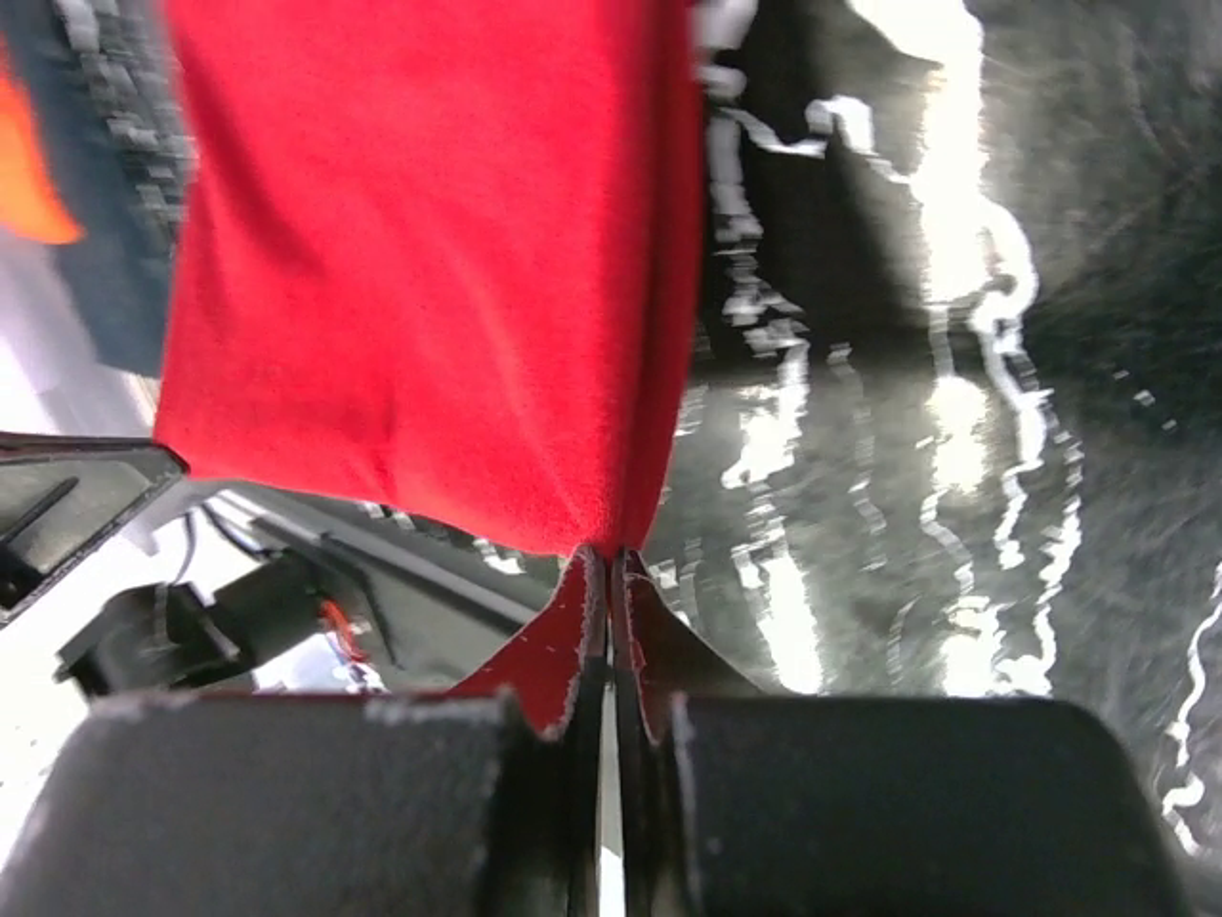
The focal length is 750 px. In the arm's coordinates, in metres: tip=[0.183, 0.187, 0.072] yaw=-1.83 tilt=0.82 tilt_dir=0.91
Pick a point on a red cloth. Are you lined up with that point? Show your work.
Red cloth: pixel (440, 249)
Where the gripper would land if it went straight down: (797, 438)
Offset right in the image ≈ -0.111 m
Offset up in the image ≈ 0.032 m
Image right, in the arm's axes = (cos(yaw), sin(yaw)) = (cos(-1.83), sin(-1.83)) = (-0.256, -0.967)
Image up, in the arm's axes = (-sin(yaw), cos(yaw)) = (0.967, -0.256)
Move = offset right × image right + offset up × image up = -0.111 × (-0.256, -0.967) + 0.032 × (0.967, -0.256) = (0.059, 0.099) m
Target = tip + move = (0.183, 0.187) + (0.059, 0.099) = (0.242, 0.286) m
Length of the move = √(0.059² + 0.099²) = 0.115 m
Lined up (within 0.02 m)? 0.115 ≥ 0.02, so no
